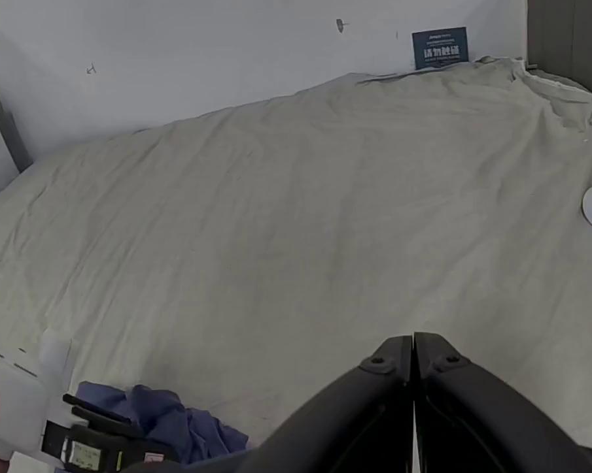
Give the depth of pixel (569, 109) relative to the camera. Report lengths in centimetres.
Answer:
53.4 cm
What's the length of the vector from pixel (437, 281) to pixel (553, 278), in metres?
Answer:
0.133 m
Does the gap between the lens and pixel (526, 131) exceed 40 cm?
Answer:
Yes
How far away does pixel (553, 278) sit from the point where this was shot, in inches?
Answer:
13.3 in
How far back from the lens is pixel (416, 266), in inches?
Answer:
16.9 in
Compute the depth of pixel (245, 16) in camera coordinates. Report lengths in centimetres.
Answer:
105.2 cm
